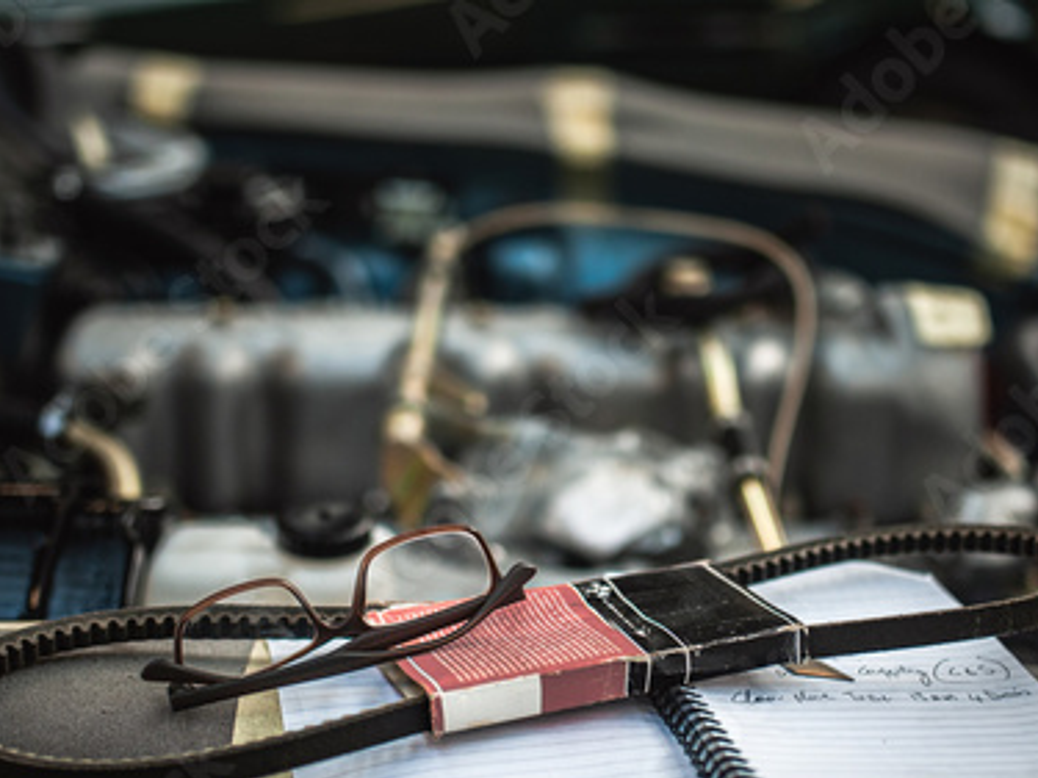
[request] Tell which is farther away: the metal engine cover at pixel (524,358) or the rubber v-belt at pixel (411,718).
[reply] The metal engine cover.
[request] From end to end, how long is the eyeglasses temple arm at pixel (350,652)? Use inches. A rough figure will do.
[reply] 5 in.
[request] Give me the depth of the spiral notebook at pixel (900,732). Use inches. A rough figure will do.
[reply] 22 in.
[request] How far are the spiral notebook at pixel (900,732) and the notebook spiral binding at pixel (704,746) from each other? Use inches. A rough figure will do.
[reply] 3 in.
